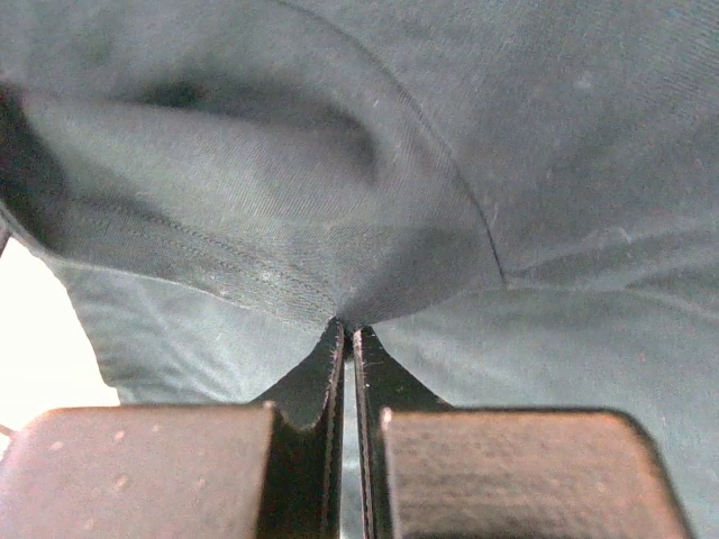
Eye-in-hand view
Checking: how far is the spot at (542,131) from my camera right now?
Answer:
10.3 centimetres
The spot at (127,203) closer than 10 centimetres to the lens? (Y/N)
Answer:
N
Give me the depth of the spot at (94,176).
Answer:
14.9 centimetres
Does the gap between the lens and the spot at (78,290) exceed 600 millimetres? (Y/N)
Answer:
N
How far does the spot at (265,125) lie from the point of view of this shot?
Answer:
12.6 centimetres
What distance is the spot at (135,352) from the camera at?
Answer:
24.7 centimetres
